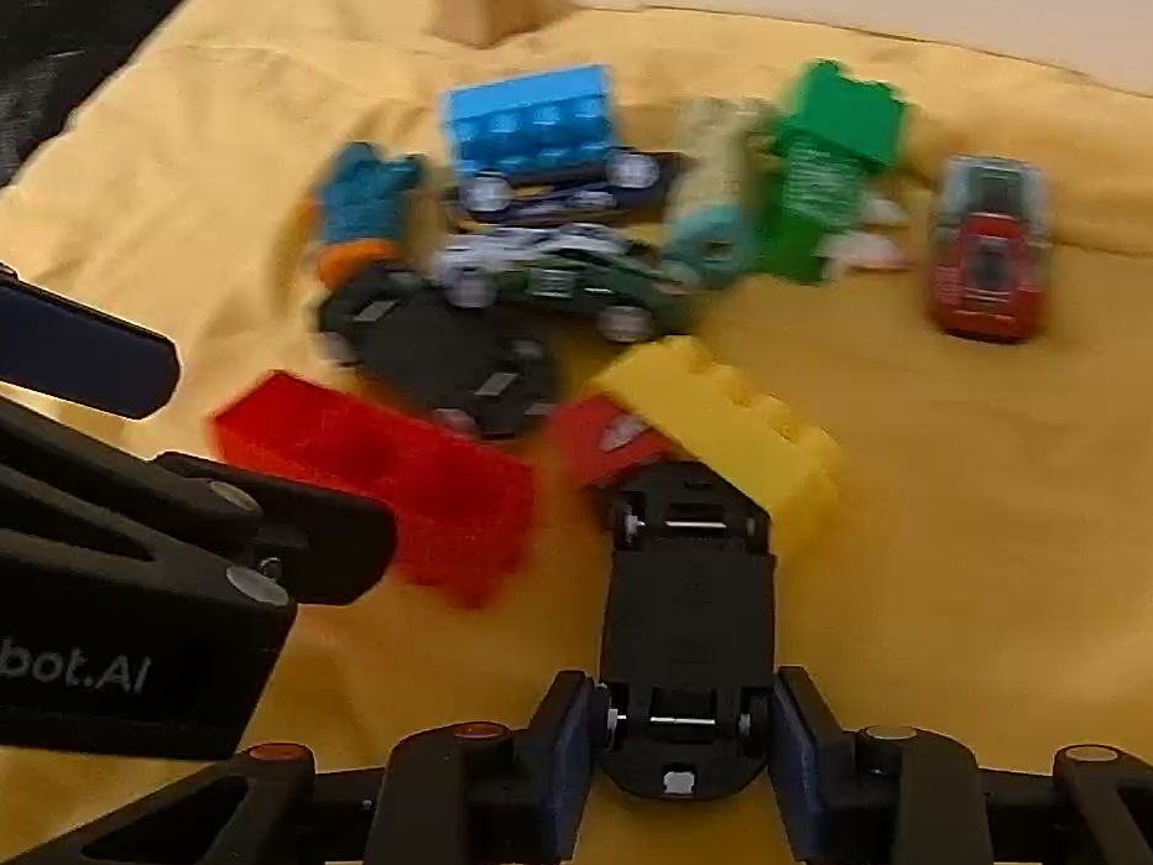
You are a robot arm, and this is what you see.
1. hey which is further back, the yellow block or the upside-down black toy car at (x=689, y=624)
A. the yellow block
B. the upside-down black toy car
A
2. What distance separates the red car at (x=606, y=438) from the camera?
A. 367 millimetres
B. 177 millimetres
B
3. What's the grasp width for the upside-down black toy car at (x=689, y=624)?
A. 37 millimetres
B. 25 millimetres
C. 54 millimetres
B
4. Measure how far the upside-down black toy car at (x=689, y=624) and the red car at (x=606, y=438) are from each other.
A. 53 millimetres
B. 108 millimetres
A
